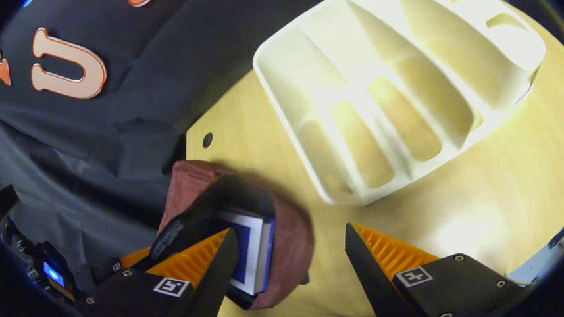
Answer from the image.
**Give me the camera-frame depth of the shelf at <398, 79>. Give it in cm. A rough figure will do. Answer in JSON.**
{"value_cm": 28}

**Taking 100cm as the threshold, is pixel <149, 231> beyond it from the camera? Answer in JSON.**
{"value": false}

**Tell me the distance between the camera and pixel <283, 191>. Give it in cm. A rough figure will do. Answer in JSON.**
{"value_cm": 40}

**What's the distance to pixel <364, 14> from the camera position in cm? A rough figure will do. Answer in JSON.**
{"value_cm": 19}

